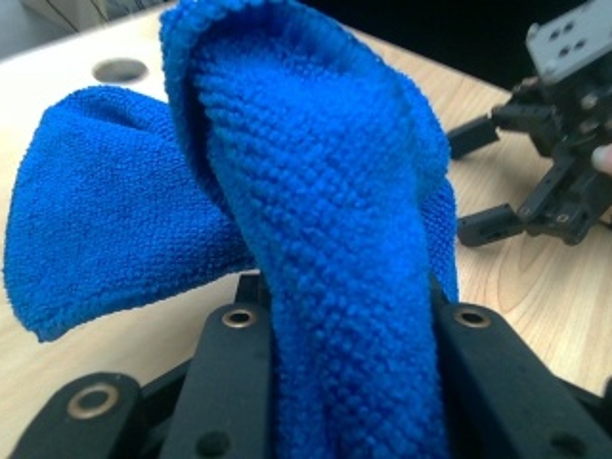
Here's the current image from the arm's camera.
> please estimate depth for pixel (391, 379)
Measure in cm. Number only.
6.8
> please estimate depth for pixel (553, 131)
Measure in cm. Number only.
27.9
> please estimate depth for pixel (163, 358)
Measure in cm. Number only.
21.4
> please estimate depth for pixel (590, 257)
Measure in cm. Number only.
30.5
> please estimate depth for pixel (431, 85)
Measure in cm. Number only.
43.6
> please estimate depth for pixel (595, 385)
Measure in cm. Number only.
23.8
